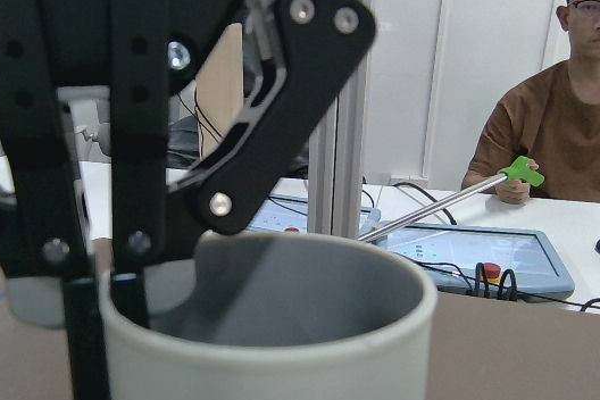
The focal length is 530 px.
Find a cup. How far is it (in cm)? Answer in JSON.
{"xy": [280, 378], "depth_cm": 9.3}
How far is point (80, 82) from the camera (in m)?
0.104
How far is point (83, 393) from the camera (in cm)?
11.9
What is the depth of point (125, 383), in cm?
10.8
